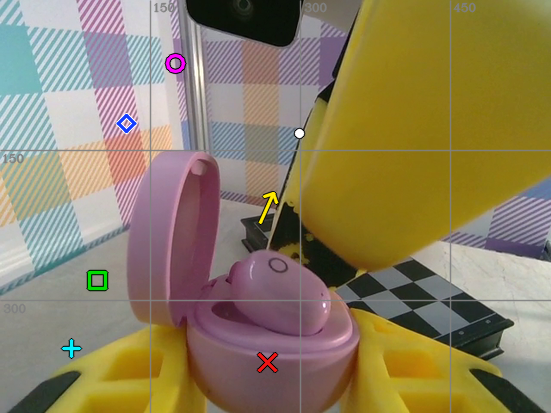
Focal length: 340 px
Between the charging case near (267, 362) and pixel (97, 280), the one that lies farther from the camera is pixel (97, 280).
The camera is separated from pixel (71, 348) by 37.3 centimetres.
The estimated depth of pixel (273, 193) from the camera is 81.6 centimetres.
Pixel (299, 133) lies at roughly 73.5 centimetres from the camera.
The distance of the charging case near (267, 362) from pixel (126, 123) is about 68.0 centimetres.
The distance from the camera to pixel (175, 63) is 74.3 centimetres.
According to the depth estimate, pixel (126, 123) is 64.9 centimetres from the camera.
